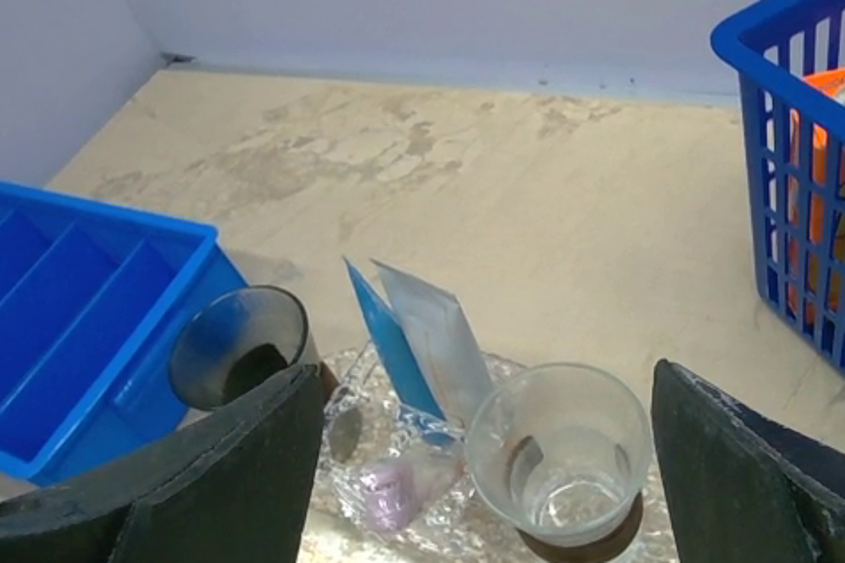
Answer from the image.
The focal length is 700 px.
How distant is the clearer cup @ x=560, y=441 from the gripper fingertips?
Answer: 23.6cm, roughly.
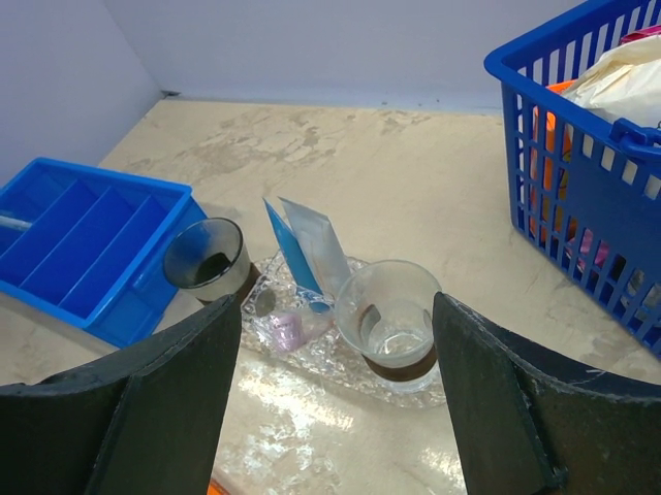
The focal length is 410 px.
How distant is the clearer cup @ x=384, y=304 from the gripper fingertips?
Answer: 21.9cm, roughly.
